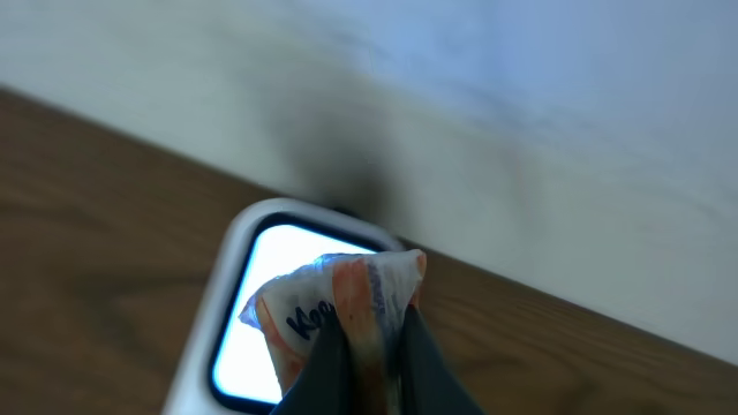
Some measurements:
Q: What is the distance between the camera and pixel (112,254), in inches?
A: Around 8.6 inches
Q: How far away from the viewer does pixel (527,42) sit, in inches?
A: Around 6.1 inches
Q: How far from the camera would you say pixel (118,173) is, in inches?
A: Around 9.5 inches
